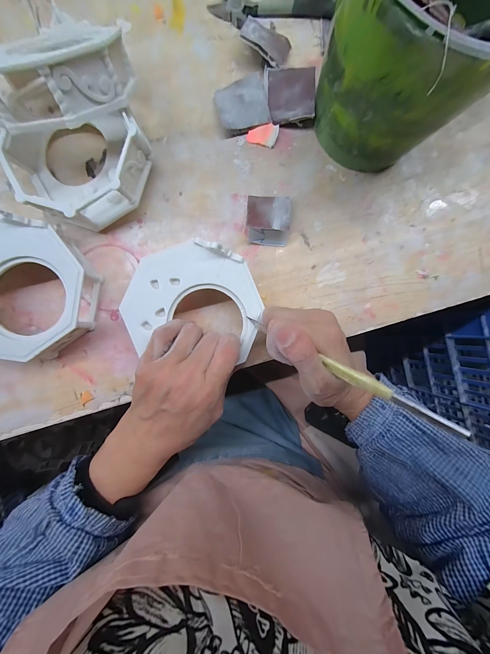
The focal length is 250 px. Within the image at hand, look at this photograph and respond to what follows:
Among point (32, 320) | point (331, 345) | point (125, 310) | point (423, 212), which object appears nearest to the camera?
point (331, 345)

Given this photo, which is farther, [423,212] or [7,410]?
[423,212]

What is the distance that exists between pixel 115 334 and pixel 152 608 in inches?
7.88

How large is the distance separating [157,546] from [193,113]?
0.36 metres

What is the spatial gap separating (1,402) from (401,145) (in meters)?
0.44

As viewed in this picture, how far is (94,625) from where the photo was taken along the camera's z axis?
0.14 m

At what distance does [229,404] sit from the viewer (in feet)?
1.14

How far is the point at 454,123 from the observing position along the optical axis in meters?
0.28

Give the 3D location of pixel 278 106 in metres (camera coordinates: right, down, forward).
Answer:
(0.035, -0.226, 0.255)

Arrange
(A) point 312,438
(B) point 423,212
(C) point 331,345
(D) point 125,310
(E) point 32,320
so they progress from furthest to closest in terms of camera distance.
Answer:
1. (A) point 312,438
2. (B) point 423,212
3. (E) point 32,320
4. (D) point 125,310
5. (C) point 331,345

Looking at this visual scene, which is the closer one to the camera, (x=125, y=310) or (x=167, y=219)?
(x=125, y=310)

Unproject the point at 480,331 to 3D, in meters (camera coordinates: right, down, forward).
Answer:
(0.350, 0.007, 0.370)

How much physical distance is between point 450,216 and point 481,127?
0.11 meters

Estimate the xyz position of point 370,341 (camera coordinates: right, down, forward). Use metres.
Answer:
(0.331, 0.037, 0.653)

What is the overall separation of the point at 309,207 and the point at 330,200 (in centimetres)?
2.4

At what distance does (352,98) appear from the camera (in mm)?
197

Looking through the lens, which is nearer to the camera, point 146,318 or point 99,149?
point 146,318

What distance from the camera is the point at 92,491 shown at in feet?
0.63

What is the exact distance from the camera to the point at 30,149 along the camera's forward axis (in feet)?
0.75

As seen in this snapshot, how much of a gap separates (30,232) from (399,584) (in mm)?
373

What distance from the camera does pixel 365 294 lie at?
266 mm

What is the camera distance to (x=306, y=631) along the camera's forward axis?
0.402 feet

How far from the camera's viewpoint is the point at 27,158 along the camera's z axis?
0.23m
